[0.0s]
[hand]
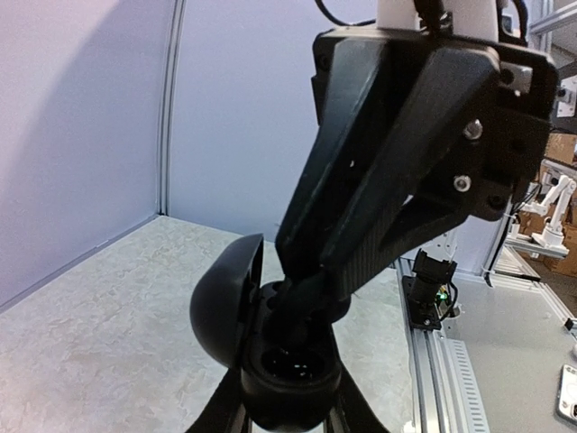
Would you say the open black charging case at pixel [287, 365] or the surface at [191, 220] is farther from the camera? surface at [191, 220]
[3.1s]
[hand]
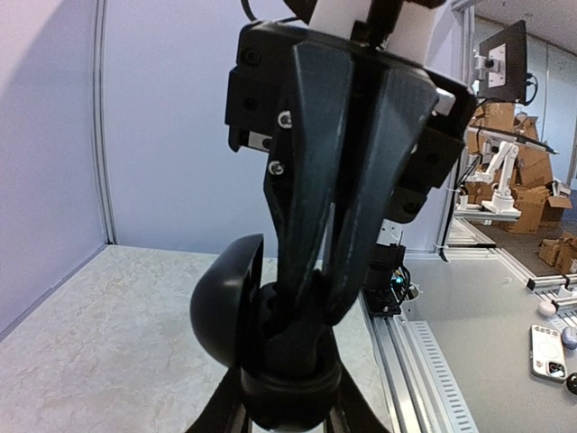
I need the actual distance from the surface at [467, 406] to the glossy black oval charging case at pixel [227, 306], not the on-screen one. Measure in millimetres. 490
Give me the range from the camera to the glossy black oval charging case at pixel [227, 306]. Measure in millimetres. 61
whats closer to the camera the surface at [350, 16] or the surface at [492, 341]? surface at [350, 16]
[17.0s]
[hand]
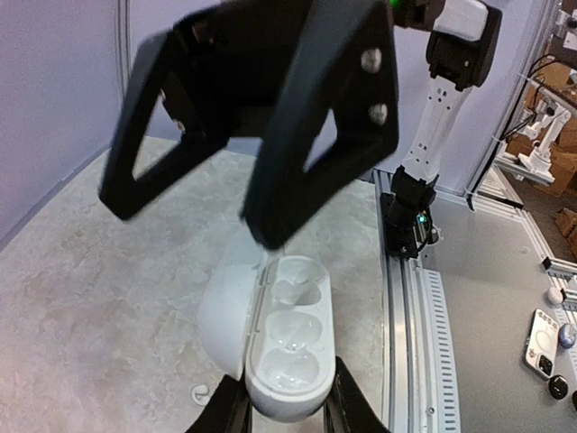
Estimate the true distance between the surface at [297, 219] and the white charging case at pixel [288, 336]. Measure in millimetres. 32
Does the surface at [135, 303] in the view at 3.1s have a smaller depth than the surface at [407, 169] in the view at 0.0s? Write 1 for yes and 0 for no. 0
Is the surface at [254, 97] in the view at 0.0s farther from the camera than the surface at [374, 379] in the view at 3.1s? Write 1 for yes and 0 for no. 1
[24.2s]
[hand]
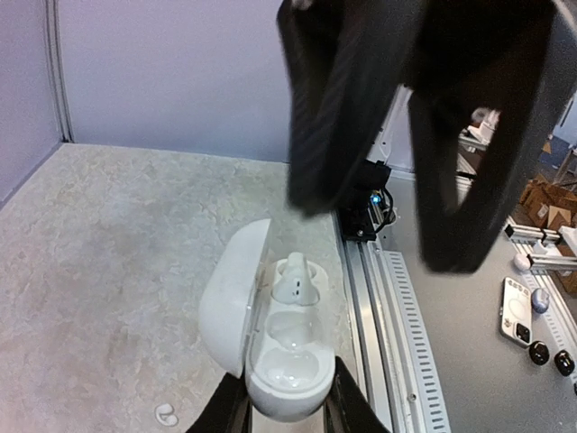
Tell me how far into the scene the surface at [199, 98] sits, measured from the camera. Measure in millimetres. 690
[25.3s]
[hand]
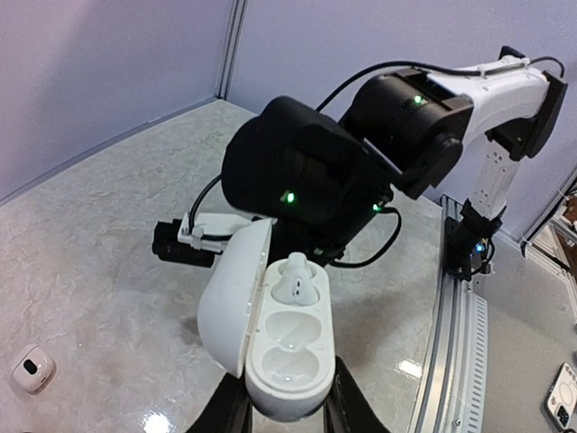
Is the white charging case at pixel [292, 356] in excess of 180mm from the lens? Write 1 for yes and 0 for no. 0
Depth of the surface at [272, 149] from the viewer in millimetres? 161
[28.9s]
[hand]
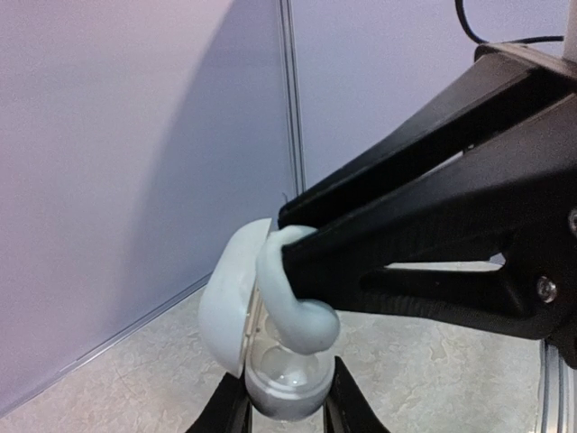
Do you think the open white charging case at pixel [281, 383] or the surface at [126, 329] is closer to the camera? open white charging case at pixel [281, 383]
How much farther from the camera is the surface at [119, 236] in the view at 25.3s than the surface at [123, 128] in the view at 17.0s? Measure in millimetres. 323
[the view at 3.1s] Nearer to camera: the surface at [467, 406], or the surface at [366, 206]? surface at [366, 206]
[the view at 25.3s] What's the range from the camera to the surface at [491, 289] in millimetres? 541
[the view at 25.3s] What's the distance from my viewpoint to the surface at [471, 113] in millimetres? 192
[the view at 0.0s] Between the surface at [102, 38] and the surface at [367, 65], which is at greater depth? surface at [102, 38]
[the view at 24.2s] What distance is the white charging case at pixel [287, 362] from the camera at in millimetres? 73
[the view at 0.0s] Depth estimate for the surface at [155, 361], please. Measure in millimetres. 394
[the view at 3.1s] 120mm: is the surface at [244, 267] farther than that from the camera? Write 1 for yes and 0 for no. 0
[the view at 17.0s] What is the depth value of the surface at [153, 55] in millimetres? 103
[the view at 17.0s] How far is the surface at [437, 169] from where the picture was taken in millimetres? 520
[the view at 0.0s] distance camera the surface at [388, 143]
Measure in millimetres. 69
